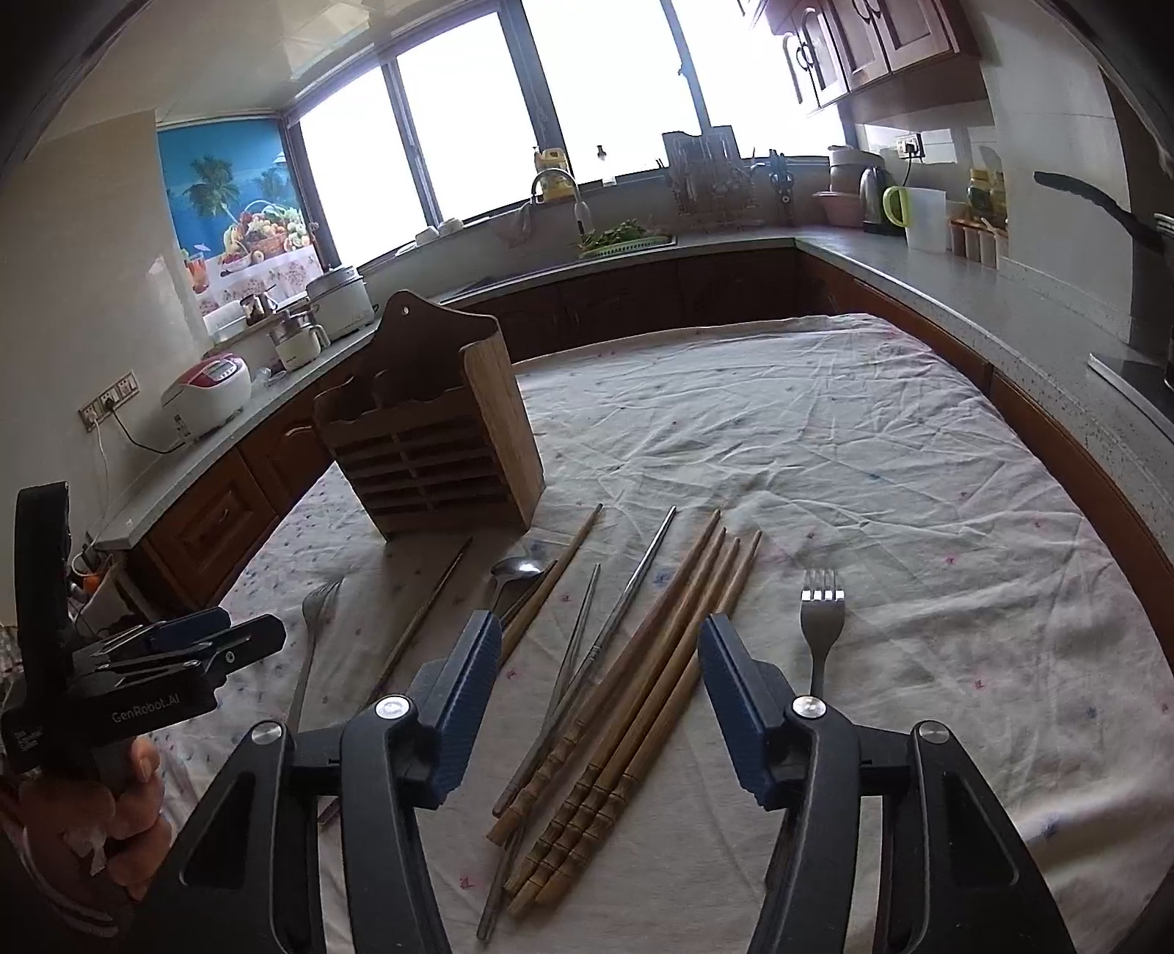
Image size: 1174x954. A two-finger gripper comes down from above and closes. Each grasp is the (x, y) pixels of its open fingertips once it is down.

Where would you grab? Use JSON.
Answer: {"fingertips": [[776, 626], [861, 638]]}

